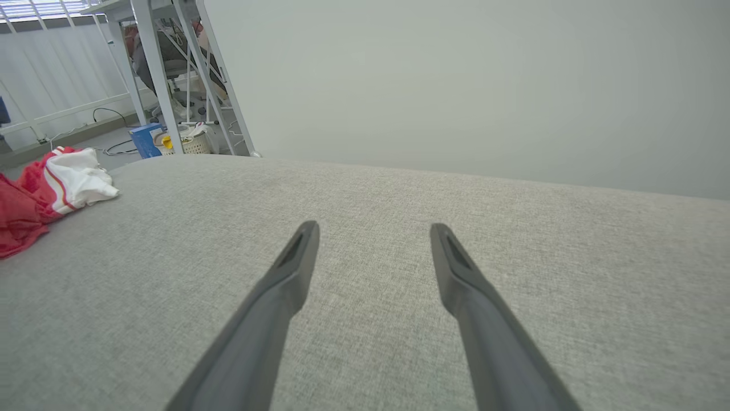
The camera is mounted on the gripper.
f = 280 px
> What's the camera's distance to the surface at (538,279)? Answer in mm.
143 millimetres
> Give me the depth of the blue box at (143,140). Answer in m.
1.324 metres
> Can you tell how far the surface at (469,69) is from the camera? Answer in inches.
15.3 inches
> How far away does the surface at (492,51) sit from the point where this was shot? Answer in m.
0.365 metres
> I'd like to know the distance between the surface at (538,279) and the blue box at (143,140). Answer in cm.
168.0 centimetres
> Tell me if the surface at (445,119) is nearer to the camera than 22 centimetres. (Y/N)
N
